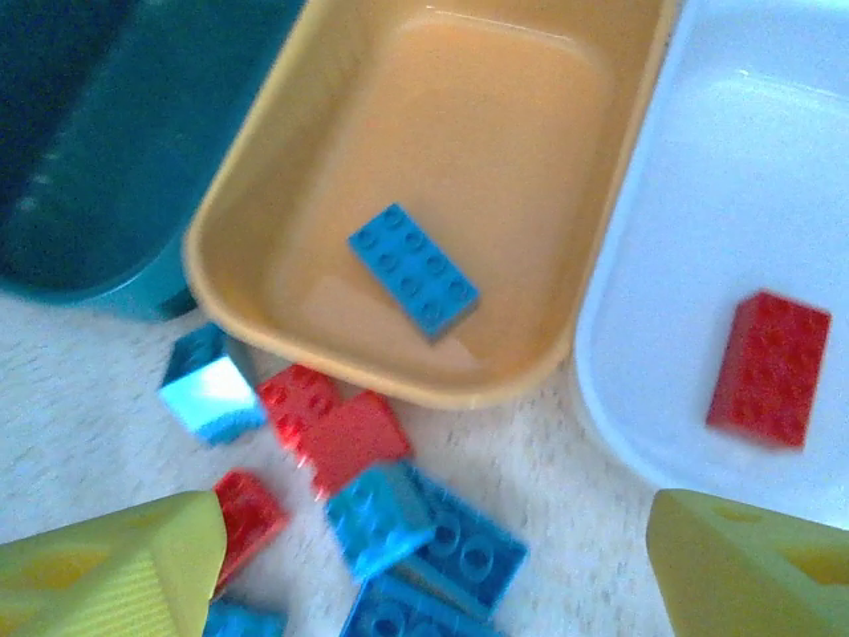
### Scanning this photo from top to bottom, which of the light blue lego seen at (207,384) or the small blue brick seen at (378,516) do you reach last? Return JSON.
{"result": "the small blue brick"}

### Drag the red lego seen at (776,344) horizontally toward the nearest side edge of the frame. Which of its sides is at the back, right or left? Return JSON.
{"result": "left"}

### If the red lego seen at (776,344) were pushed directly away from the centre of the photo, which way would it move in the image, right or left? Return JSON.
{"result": "right"}

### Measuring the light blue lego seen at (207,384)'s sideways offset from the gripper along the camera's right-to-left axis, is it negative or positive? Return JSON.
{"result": "positive"}

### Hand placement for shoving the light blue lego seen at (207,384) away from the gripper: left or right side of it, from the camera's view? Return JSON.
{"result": "right"}

